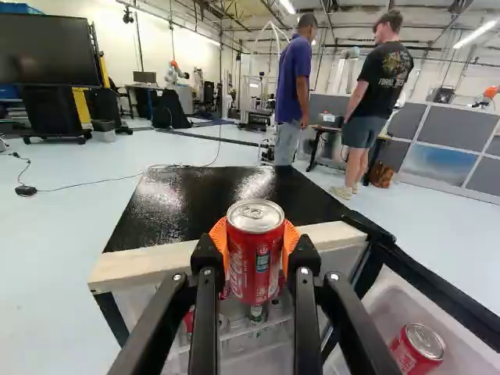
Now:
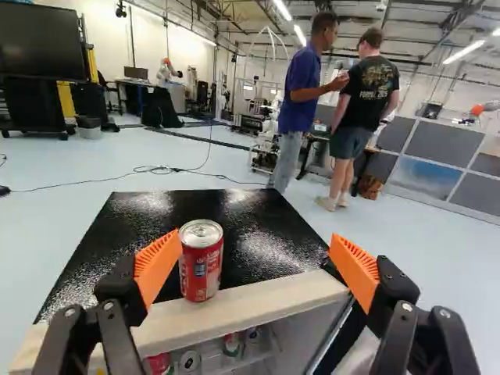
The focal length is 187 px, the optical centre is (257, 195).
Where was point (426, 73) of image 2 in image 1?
[437, 59]
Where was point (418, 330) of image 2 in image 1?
on the gripper
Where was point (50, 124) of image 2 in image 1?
[68, 130]
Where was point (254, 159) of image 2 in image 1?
[263, 154]
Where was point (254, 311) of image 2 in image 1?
hidden
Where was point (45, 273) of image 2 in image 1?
[77, 261]
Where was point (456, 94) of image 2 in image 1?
[469, 78]
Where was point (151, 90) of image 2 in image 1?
[160, 93]
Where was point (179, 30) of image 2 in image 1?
[184, 32]
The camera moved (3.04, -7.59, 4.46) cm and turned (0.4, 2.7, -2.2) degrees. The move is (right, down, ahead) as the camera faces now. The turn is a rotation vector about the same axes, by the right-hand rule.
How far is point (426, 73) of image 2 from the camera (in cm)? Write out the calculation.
In image 1: (437, 59)
Lens distortion: too large to triangulate
Estimated depth ≈ 595.1 cm
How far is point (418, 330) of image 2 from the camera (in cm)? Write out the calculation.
In image 1: it moves with the camera, so can't triangulate
Estimated depth ≈ 9.9 cm
